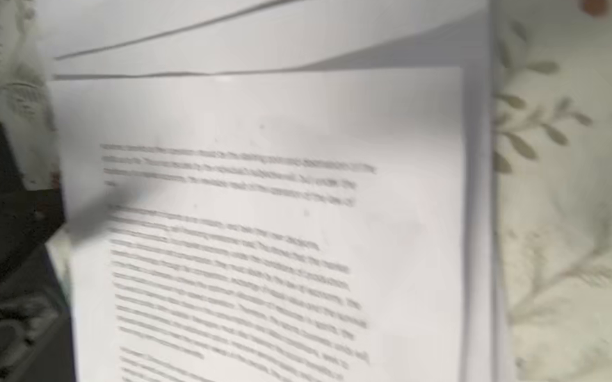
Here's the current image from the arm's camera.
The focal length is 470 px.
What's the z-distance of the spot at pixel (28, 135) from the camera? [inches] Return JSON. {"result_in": 10.8}
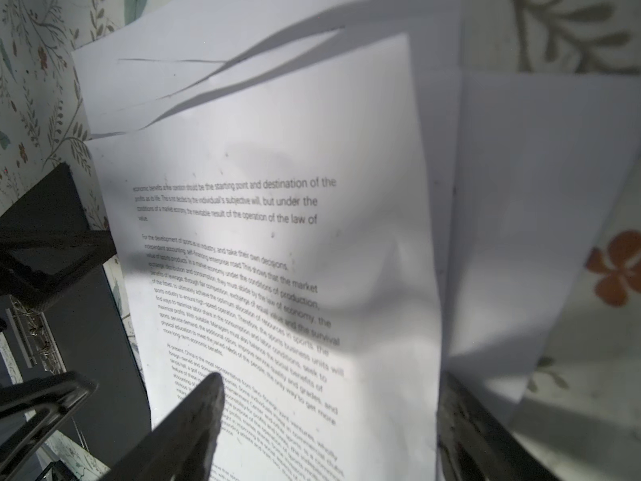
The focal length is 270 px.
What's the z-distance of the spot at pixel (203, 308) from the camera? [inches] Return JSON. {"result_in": 6.1}
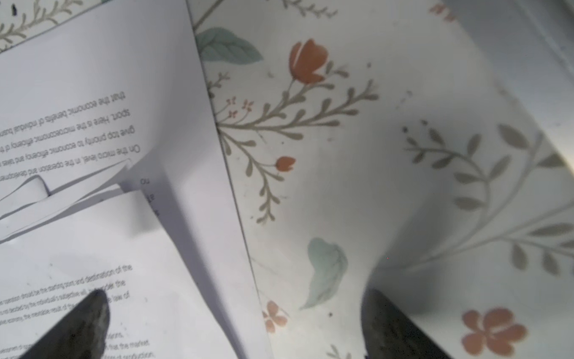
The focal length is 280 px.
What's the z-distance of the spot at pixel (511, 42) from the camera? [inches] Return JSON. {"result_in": 3.1}
